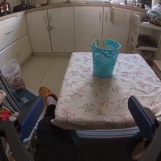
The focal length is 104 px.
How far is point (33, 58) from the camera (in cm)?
155.6
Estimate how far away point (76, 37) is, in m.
1.40
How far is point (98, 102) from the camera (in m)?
0.38
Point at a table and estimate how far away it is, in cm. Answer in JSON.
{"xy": [145, 92], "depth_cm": 40.3}
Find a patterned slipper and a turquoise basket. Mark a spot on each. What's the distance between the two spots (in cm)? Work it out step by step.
Patterned slipper: at (46, 92), depth: about 82.2 cm
Turquoise basket: at (105, 59), depth: about 43.6 cm
Offset across the image: about 48.6 cm
Depth offset = 82.2 - 43.6 = 38.6 cm
Straight-line distance = sqrt(offset across the image^2 + depth offset^2) = sqrt(48.6^2 + 38.6^2) = 62.1 cm
